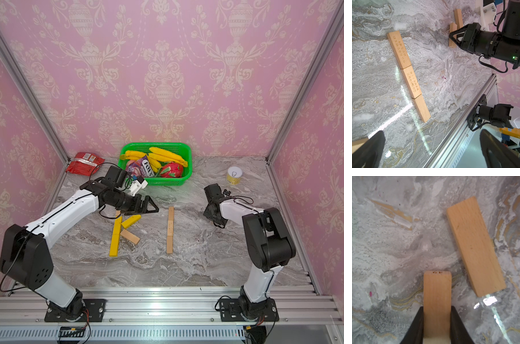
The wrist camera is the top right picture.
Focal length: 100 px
1. Relative to my gripper, is the straight stem @ 408,77 on the left or the right?
a: right
b: left
b: left
2. how far forward along the approach axis is the straight stem @ 408,77 relative to the finger tips
a: 14.8 cm
b: 33.3 cm
c: 22.2 cm
a: 14.8 cm
